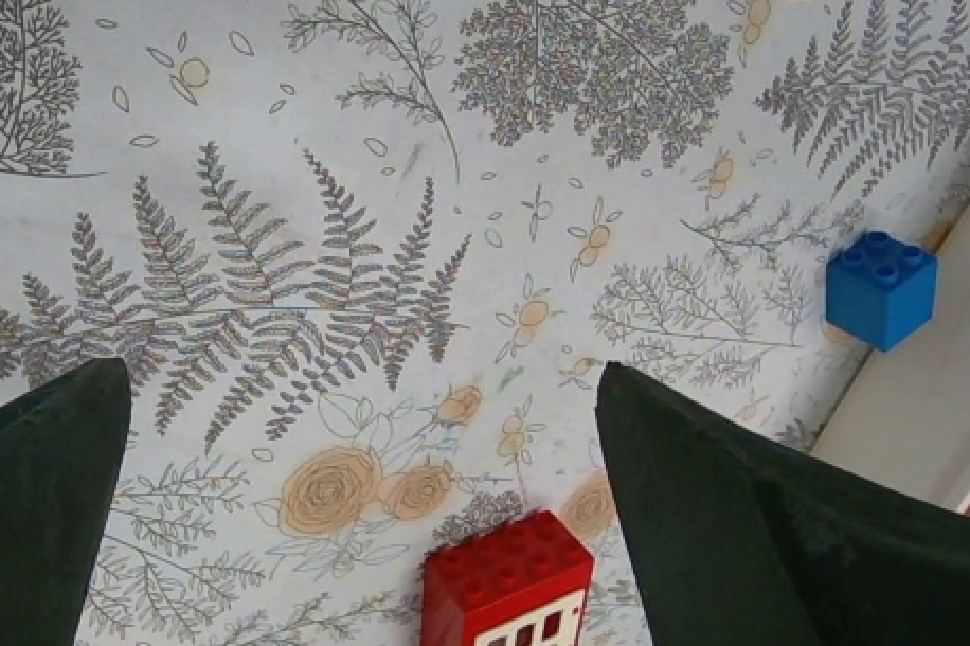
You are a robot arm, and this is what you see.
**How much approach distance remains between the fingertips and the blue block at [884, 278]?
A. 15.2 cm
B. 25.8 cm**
A.

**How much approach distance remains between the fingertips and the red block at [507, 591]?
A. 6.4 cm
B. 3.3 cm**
B.

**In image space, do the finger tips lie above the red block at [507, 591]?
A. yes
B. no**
A.

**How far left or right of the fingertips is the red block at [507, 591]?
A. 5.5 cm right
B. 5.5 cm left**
A.

